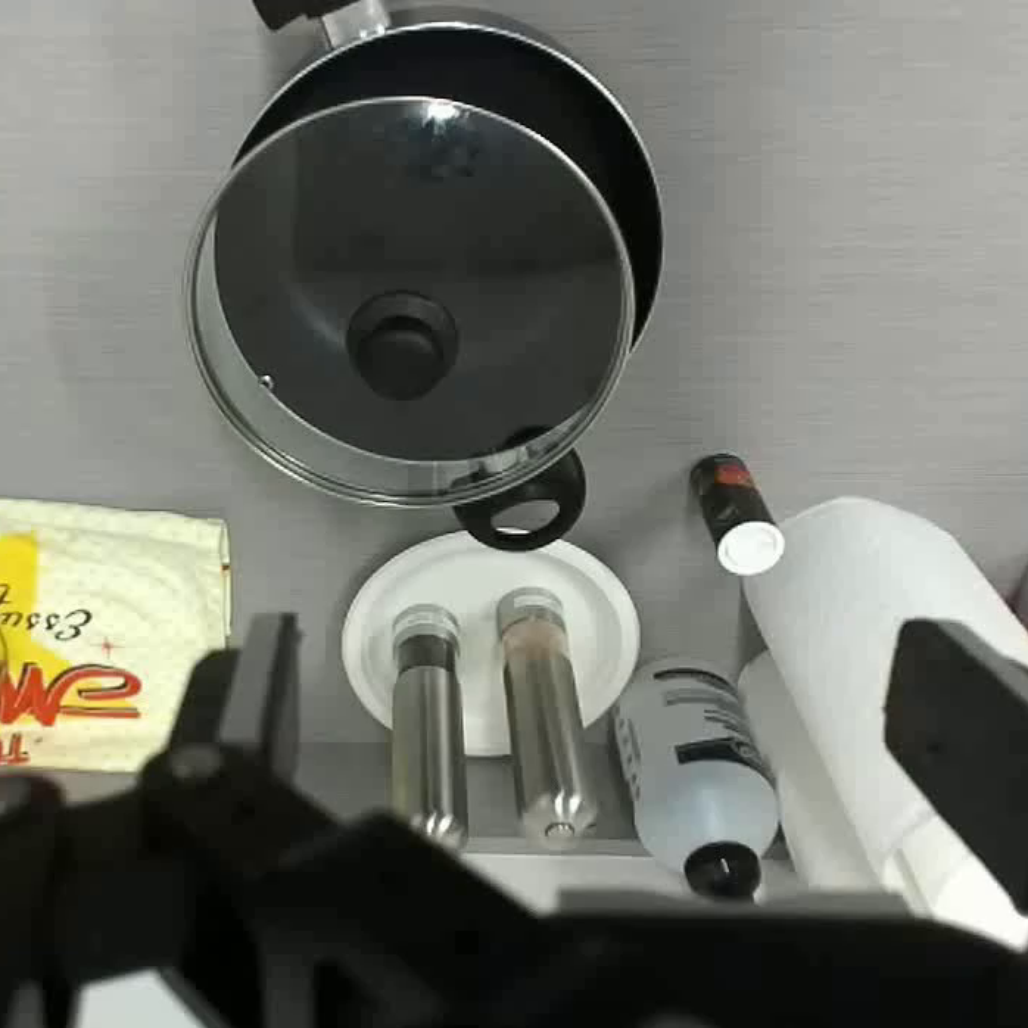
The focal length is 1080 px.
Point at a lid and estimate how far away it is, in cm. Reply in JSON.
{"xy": [407, 262], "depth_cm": 56.6}
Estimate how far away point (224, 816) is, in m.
0.108
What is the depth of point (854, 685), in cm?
66.6
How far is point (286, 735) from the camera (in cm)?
13.1
